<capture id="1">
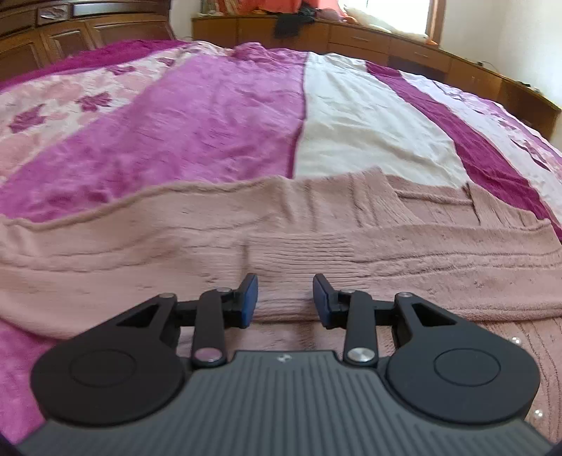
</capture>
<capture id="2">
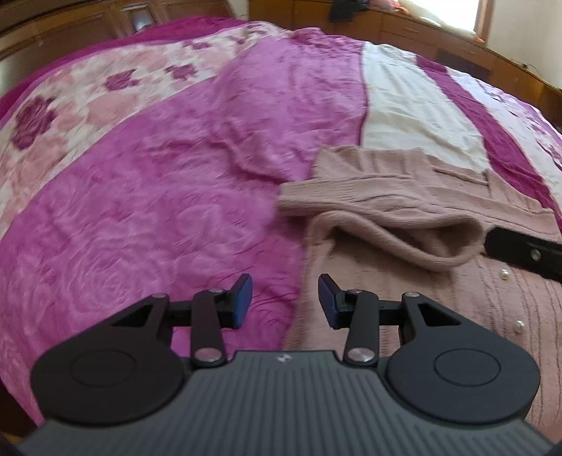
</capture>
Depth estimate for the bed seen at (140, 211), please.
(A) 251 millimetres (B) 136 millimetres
(A)
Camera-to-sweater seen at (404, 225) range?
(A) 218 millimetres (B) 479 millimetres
(A)
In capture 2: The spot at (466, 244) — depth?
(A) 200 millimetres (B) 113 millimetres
(A)
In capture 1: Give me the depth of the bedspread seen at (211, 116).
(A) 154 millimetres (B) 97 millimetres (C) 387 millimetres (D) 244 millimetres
(C)
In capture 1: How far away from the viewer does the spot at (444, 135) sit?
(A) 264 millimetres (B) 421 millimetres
(B)
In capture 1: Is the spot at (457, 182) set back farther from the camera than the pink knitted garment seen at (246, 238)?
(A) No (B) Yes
(B)
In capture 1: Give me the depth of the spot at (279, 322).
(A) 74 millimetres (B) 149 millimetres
(B)
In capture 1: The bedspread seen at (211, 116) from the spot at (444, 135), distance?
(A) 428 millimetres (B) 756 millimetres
(A)
